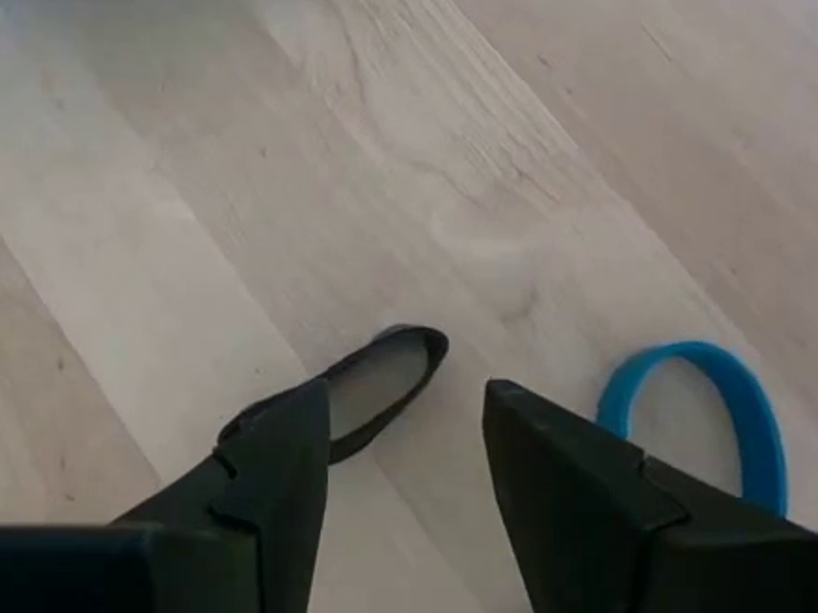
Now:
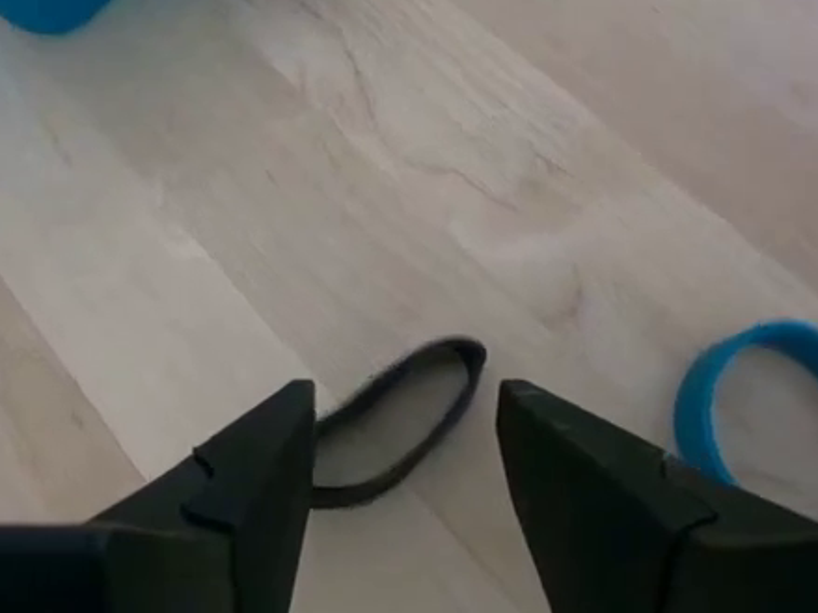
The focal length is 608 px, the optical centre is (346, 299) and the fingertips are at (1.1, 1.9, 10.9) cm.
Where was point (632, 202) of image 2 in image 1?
[591, 219]
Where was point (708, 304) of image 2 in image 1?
[638, 316]
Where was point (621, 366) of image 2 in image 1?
[560, 364]
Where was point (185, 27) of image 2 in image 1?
out of view
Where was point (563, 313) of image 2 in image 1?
[517, 312]
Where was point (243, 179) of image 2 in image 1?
[235, 149]
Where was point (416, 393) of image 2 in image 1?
[379, 368]
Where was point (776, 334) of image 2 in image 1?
[691, 351]
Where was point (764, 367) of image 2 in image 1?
[677, 376]
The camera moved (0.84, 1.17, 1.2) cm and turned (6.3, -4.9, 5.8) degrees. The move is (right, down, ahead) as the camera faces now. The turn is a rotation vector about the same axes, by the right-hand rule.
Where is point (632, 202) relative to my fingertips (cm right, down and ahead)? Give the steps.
Same point in image 1: (591, 219)
Lens distortion: small
Without the rotation = (591, 219) rotated by (-6.3, 4.9, -5.8) degrees = (644, 257)
Parallax in y = 257 - 202 = 55 px
Pixels from centre = 257 - 299 = -42 px
Depth = (focal length * move down - pixels from centre * move ahead) / parallax = (608 * 1.17 - (-42) * 1.2) / 55 = (711.36 - (-50.4)) / 55 = 761.76 / 55 = 13.9 cm
Right of the camera = (x - centre x) * depth / focal length = (632 - 346) * 13.9 / 608 = 6.5 cm
Down from the camera = (y - centre y) * depth / focal length = (202 - 299) * 13.9 / 608 = -2.2 cm
Offset = (right, down, depth) - fingertips = (6.5, -2.2, 13.9) - (1.1, 1.9, 10.9) = (5.4, -4.1, 3.0) cm
Would closing now pinch that exact spot? no
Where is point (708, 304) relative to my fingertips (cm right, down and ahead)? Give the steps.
Same point in image 1: (638, 316)
Lens distortion: small
Without the rotation = (638, 316) rotated by (-6.3, 4.9, -5.8) degrees = (711, 352)
Parallax in y = 352 - 304 = 48 px
Pixels from centre = 352 - 299 = 53 px
Depth = (focal length * move down - pixels from centre * move ahead) / parallax = (608 * 1.17 - 53 * 1.2) / 48 = (711.36 - 63.6) / 48 = 647.76 / 48 = 13.5 cm
Right of the camera = (x - centre x) * depth / focal length = (708 - 346) * 13.5 / 608 = 8.0 cm
Down from the camera = (y - centre y) * depth / focal length = (304 - 299) * 13.5 / 608 = 0.1 cm
Offset = (right, down, depth) - fingertips = (8.0, 0.1, 13.5) - (1.1, 1.9, 10.9) = (6.9, -1.8, 2.6) cm
Would closing now pinch that exact spot? no
